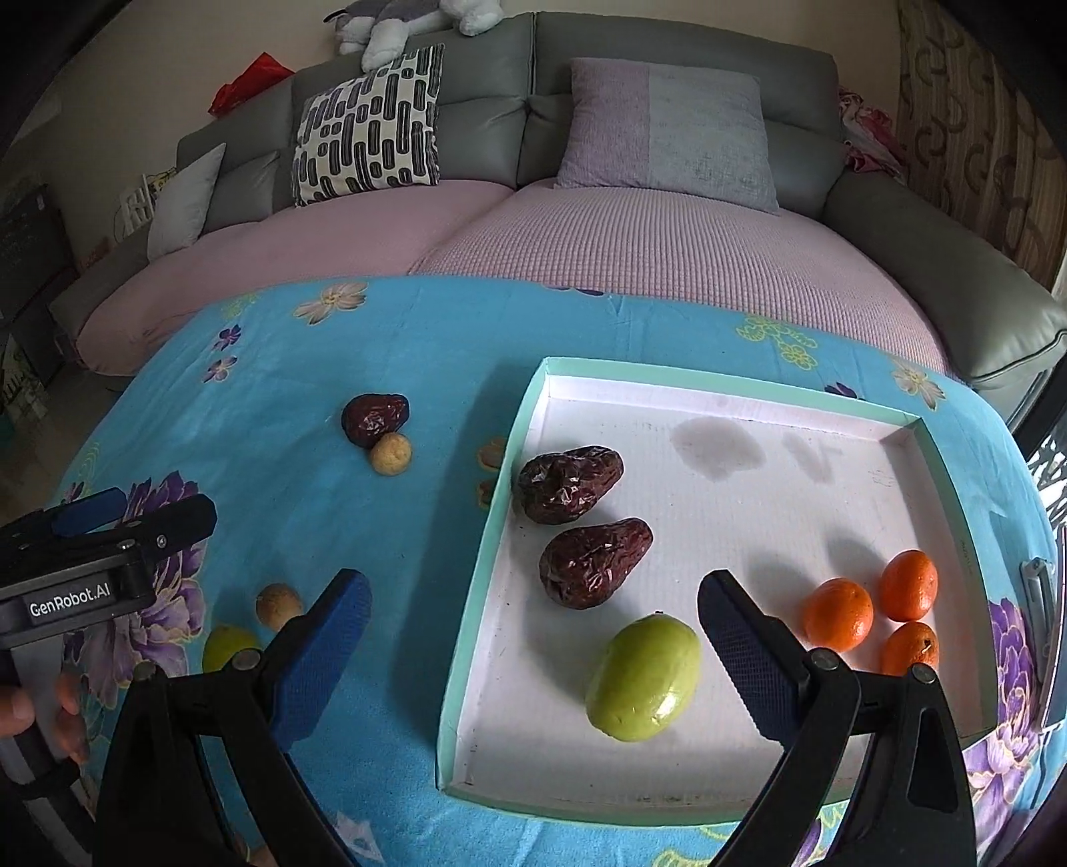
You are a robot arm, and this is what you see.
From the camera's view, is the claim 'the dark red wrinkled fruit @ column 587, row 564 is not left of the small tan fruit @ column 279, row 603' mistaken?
No.
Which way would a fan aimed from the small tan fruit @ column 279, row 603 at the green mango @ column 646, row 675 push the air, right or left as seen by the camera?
Right.
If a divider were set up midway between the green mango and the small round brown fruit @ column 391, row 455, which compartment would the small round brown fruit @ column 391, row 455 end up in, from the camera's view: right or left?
Left.
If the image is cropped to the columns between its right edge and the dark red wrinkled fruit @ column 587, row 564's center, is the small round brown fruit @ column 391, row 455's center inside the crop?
No.
